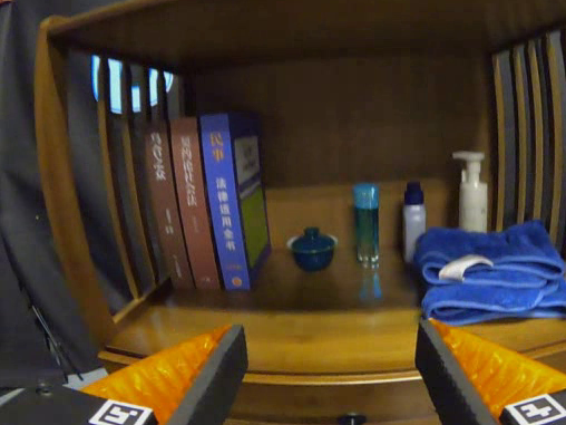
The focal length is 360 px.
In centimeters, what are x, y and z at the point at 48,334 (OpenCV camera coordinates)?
(-95.4, 57.8, 116.3)

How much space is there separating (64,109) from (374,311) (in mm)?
407

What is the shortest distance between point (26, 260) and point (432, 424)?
1.312 m

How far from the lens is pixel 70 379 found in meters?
1.237

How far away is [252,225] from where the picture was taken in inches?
21.15

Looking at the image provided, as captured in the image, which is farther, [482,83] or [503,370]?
[482,83]

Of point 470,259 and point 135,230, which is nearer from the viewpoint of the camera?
point 470,259

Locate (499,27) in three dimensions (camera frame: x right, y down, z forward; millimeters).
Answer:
(243, -239, 310)

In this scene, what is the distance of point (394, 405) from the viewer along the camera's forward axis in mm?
285

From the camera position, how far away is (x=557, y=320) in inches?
10.98

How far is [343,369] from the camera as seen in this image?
298mm

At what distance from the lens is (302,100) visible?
1.854 ft

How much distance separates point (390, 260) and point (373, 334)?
0.202 m

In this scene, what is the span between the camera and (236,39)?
0.379 metres

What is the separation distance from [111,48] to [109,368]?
395 millimetres

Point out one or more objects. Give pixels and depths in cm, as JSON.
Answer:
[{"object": "small white bottle", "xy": [415, 219], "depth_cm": 48.0}, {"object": "pump bottle", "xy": [470, 193], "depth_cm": 46.5}, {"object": "teal bottle", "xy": [367, 223], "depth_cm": 50.6}, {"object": "small blue lidded bowl", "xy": [312, 249], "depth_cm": 51.4}, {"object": "folded blue towel", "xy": [494, 274], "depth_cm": 31.8}, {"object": "wooden cabinet", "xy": [338, 387], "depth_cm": 28.3}]

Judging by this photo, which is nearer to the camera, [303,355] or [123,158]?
[303,355]

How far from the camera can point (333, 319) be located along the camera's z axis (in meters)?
0.388
